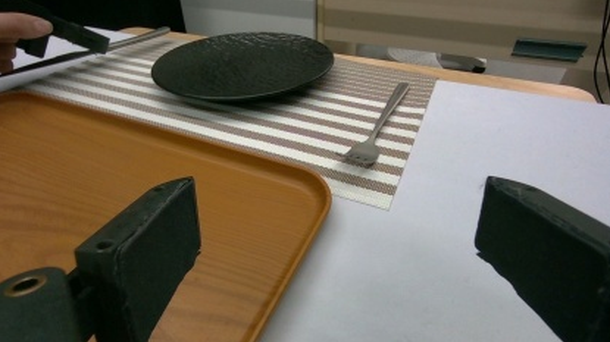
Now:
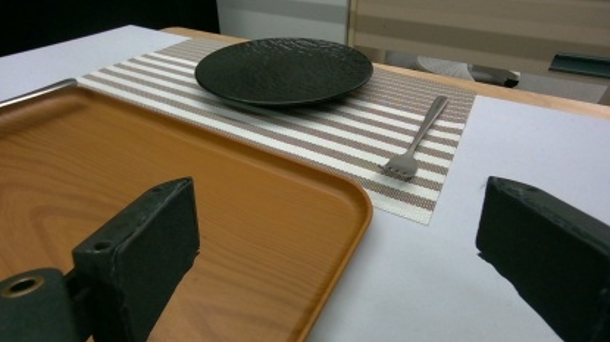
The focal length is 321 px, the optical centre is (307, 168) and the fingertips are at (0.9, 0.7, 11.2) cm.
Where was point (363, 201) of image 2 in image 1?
[322, 190]
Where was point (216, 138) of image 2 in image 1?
[175, 137]
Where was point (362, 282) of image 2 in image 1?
[321, 271]
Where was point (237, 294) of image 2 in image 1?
[192, 293]
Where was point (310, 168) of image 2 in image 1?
[271, 161]
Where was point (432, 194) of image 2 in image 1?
[393, 179]
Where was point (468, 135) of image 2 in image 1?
[429, 120]
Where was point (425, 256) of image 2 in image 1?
[385, 240]
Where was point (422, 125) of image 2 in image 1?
[383, 111]
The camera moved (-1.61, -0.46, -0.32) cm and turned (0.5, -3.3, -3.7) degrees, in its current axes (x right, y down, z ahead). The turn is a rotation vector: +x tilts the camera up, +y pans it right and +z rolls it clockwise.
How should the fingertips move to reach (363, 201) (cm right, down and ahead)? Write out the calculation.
Same point in image 1: (322, 190)
Lens distortion: small
With the camera's turn undone = (322, 190) rotated by (-0.5, 3.3, 3.7) degrees = (339, 194)
Disparity in x = 339 − 363 = -24 px
Pixels from centre = 339 − 307 = 32 px
Depth = (focal length × move right − pixels from centre × move ahead) ÷ disparity = (321 × (-1.61) − 32 × (-0.32)) ÷ (-24) = (-516.81 − (-10.24)) ÷ (-24) = -506.57 ÷ (-24) = 21.1 cm
Right of the camera = (x − centre x) × depth ÷ focal length = (363 − 307) × 21.1 ÷ 321 = 3.7 cm
Down from the camera = (y − centre y) × depth ÷ focal length = (201 − 168) × 21.1 ÷ 321 = 2.2 cm
Offset = (right, down, depth) − fingertips = (3.7, 2.2, 21.1) − (0.9, 0.7, 11.2) = (2.8, 1.5, 9.9) cm
Is that point where the fingertips would close? no
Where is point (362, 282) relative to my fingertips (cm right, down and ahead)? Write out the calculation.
Same point in image 1: (321, 271)
Lens distortion: small
With the camera's turn undone = (321, 271) rotated by (-0.5, 3.3, 3.7) degrees = (333, 276)
Disparity in x = 333 − 362 = -29 px
Pixels from centre = 333 − 307 = 26 px
Depth = (focal length × move right − pixels from centre × move ahead) ÷ disparity = (321 × (-1.61) − 26 × (-0.32)) ÷ (-29) = (-516.81 − (-8.32)) ÷ (-29) = -508.49 ÷ (-29) = 17.5 cm
Right of the camera = (x − centre x) × depth ÷ focal length = (362 − 307) × 17.5 ÷ 321 = 3.0 cm
Down from the camera = (y − centre y) × depth ÷ focal length = (282 − 168) × 17.5 ÷ 321 = 6.2 cm
Offset = (right, down, depth) − fingertips = (3.0, 6.2, 17.5) − (0.9, 0.7, 11.2) = (2.1, 5.5, 6.3) cm
Is that point where the fingertips would close? no
